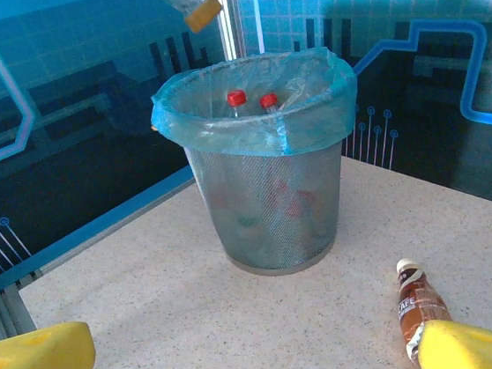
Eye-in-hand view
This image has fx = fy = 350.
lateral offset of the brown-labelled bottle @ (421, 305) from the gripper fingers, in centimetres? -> right 20.7
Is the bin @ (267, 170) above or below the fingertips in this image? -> above
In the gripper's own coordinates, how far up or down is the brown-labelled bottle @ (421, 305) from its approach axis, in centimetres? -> down 21.6
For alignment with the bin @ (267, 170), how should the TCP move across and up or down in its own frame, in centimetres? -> right 1.9 / down 7.1
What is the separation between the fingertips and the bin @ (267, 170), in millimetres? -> 344
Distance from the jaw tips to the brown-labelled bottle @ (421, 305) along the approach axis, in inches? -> 10.1
